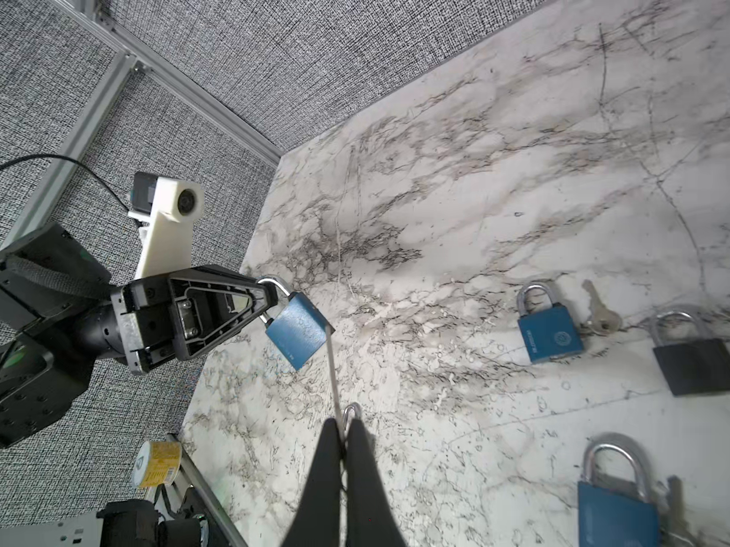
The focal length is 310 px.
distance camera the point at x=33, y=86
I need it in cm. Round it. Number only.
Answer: 54
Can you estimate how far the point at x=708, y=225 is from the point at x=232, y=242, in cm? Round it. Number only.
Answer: 86
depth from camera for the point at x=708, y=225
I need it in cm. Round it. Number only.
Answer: 22
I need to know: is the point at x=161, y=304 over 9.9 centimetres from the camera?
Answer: yes
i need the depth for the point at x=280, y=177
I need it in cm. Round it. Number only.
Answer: 80
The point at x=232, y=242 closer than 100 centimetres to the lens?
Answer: yes
